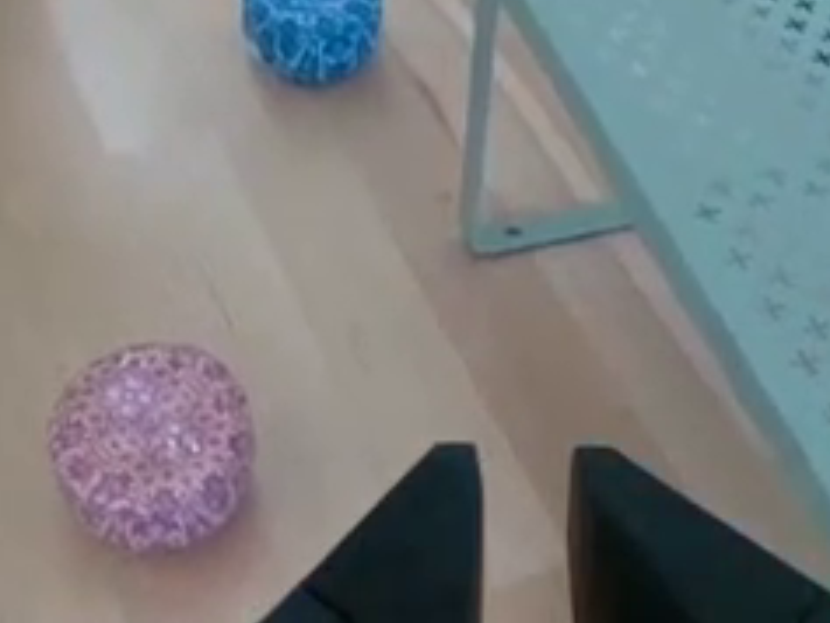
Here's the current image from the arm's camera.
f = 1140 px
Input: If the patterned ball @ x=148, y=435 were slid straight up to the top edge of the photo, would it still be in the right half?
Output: no
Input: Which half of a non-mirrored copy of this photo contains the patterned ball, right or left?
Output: left
